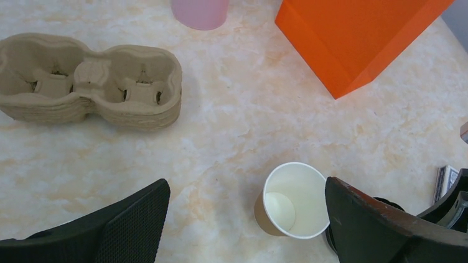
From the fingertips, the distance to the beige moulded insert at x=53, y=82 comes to 343 millimetres.
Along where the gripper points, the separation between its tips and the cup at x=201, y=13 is 404 millimetres.
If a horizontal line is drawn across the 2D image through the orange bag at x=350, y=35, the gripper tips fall below it.
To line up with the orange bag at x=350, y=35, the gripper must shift right.
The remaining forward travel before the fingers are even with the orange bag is 328 millimetres.
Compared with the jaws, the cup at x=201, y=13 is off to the left.
